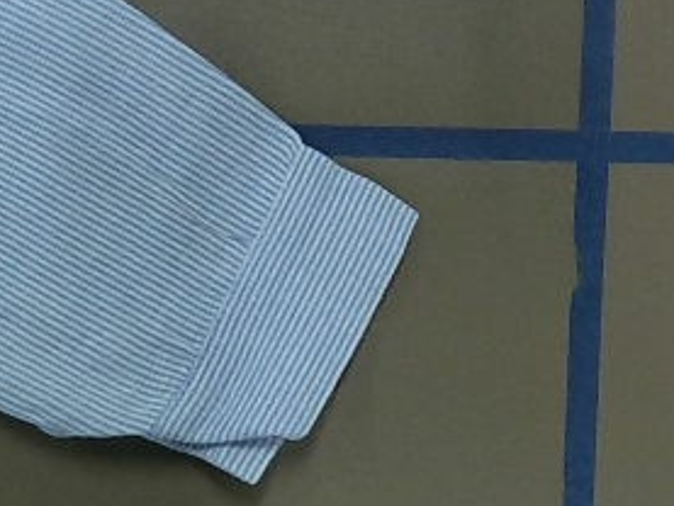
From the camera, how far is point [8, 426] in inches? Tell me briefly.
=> In this image, the depth of point [8, 426] is roughly 14.1 inches.
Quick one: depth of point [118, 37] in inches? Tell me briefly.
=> From the viewpoint of this photo, point [118, 37] is 14.3 inches away.
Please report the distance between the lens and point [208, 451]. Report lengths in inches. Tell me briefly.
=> Measured from the camera, point [208, 451] is 13.7 inches away.
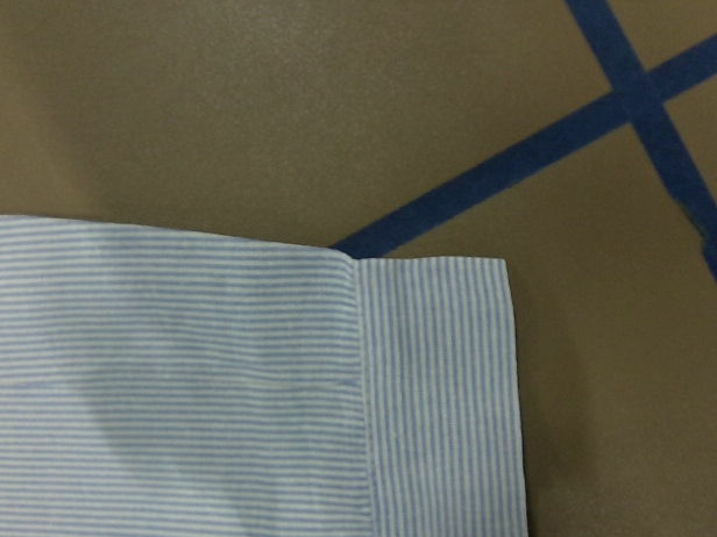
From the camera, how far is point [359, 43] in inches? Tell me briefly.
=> In this image, the depth of point [359, 43] is roughly 6.2 inches.
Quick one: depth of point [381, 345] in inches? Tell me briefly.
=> From the viewpoint of this photo, point [381, 345] is 6.1 inches away.
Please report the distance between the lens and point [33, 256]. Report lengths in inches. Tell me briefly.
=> Measured from the camera, point [33, 256] is 6.5 inches away.
